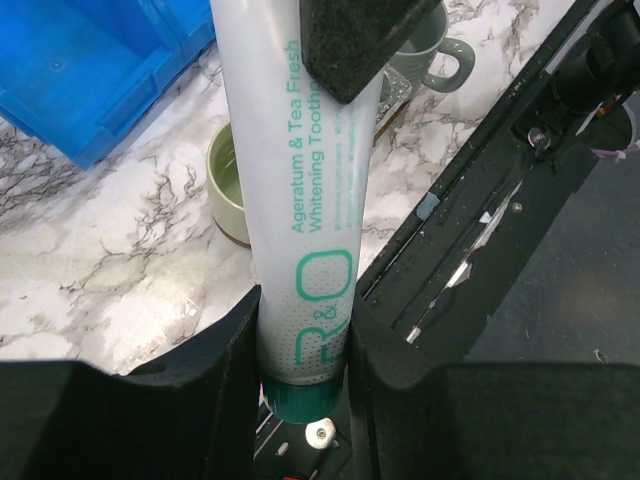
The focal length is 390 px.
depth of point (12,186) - 38.5 cm
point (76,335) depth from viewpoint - 36.8 cm
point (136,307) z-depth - 38.1 cm
